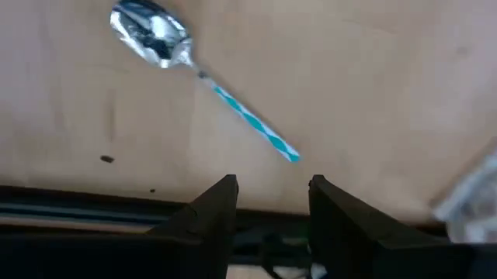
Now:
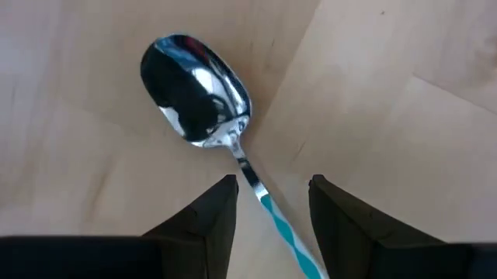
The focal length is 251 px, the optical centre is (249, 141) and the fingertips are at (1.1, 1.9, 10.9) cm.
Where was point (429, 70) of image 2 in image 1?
out of view
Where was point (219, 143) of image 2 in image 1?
[178, 61]
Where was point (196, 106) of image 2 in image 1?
[157, 45]
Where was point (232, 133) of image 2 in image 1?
[185, 53]
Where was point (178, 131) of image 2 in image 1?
[149, 61]
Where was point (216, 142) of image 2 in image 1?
[176, 61]
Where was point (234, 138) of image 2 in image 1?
[188, 56]
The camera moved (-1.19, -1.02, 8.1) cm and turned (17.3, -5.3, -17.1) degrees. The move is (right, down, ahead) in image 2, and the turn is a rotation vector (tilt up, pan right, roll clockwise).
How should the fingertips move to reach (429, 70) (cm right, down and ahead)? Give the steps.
In image 1: out of view, so can't triangulate
Depth by eye ~ 9.7 cm
Right of the camera = (x - centre x) * depth / focal length = (429 - 249) * 9.7 / 251 = 7.0 cm
Down from the camera = (y - centre y) * depth / focal length = (70 - 141) * 9.7 / 251 = -2.7 cm
Offset = (right, down, depth) - fingertips = (7.0, -2.7, 9.7) - (1.1, 1.9, 10.9) = (5.9, -4.6, -1.2) cm
If I closed now, would that point be between the fingertips? no
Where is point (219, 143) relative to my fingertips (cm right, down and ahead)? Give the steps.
In image 1: (178, 61)
Lens distortion: small, but the point shifts too little to triangulate reliably
Depth by eye ~ 10.5 cm
Right of the camera = (x - centre x) * depth / focal length = (219 - 249) * 10.5 / 251 = -1.3 cm
Down from the camera = (y - centre y) * depth / focal length = (143 - 141) * 10.5 / 251 = 0.1 cm
Offset = (right, down, depth) - fingertips = (-1.3, 0.1, 10.5) - (1.1, 1.9, 10.9) = (-2.4, -1.8, -0.4) cm
If I closed now, would that point be between the fingertips? maybe
